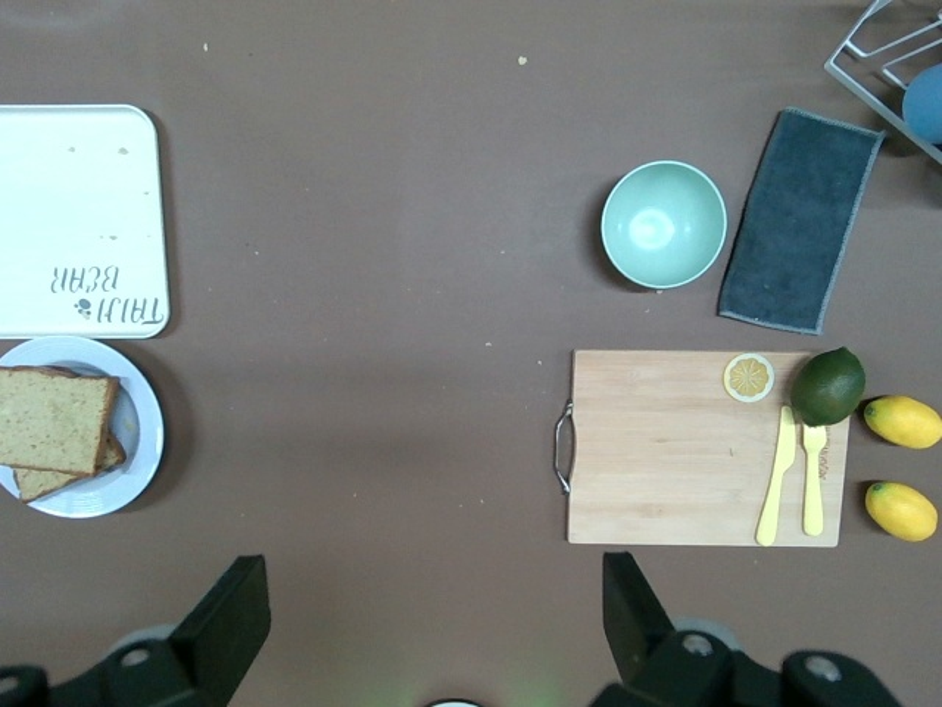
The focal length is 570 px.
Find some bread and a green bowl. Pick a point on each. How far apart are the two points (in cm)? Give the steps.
Bread: at (53, 413), depth: about 62.8 cm
Green bowl: at (666, 209), depth: about 63.8 cm
Gap across the image: about 72.1 cm
Depth gap = 63.8 - 62.8 = 1.0 cm
Straight-line distance = sqrt(gap across the image^2 + depth gap^2) = sqrt(72.1^2 + 1.0^2) = 72.1 cm
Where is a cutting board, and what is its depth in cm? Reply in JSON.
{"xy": [671, 455], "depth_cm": 67.4}
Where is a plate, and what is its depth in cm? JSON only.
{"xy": [109, 492], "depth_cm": 67.7}
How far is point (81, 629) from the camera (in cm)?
73.1
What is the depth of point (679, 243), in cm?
63.9
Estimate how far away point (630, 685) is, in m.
0.09
